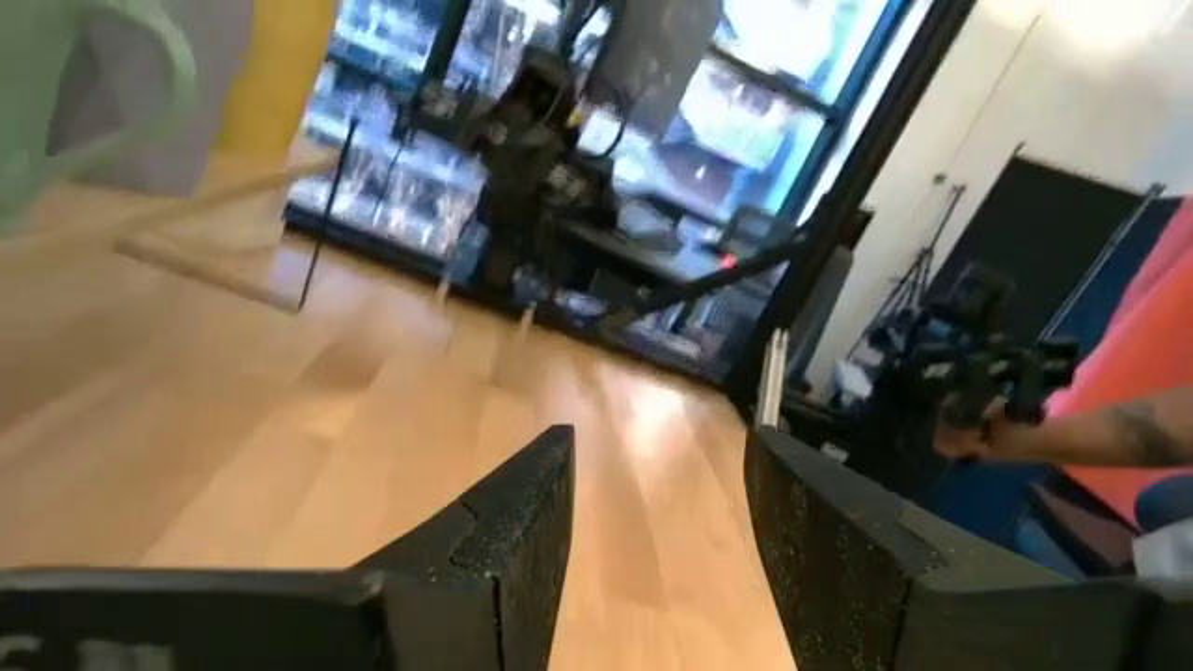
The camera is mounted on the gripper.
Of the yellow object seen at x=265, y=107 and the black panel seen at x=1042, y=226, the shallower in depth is the yellow object.
